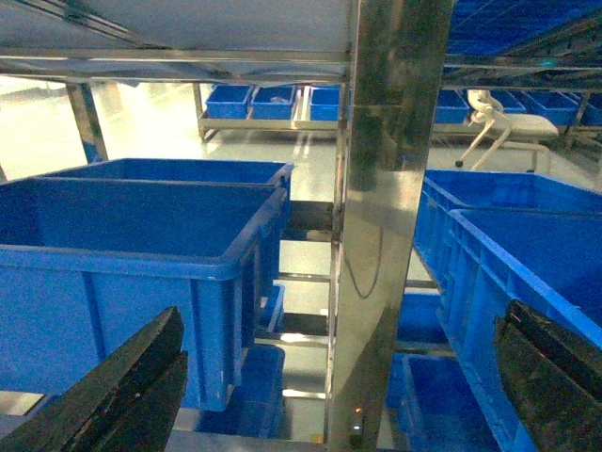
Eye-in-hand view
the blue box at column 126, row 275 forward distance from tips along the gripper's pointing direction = 7.9 in
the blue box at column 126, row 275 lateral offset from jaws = 6.7 in left
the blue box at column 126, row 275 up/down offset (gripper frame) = 5.3 in down
